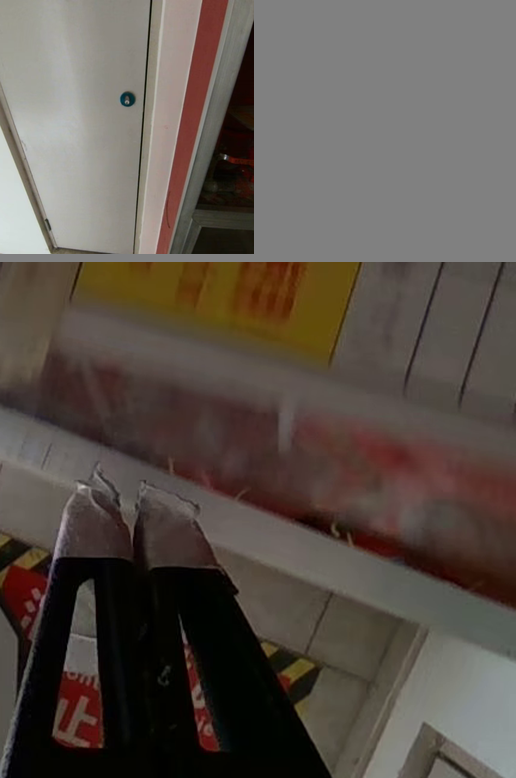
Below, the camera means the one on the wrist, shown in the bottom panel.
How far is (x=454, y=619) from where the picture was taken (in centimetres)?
40.5

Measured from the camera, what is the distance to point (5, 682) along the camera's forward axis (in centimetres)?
101.4

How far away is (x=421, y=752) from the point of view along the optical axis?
1271 mm

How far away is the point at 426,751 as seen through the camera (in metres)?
1.269

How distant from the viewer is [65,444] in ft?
1.184

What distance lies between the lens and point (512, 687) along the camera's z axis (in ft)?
3.689

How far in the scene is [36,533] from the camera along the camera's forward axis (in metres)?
1.307

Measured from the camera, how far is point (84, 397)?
0.358 metres

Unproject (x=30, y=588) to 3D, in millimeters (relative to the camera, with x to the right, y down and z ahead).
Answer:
(-384, 116, 1289)

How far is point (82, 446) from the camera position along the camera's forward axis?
362 mm
